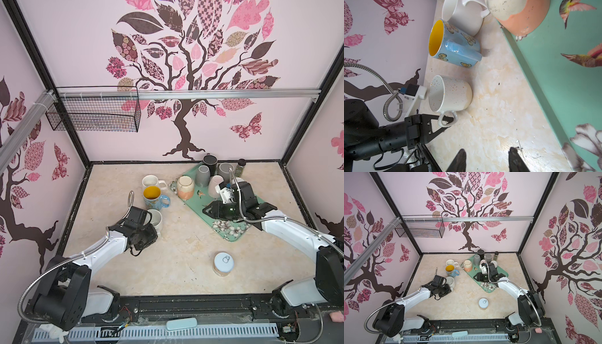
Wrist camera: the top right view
range to the blue butterfly mug at column 455, row 45 from gripper tips	206 millimeters
the handle at column 448, row 118 fingertip range	238 millimeters
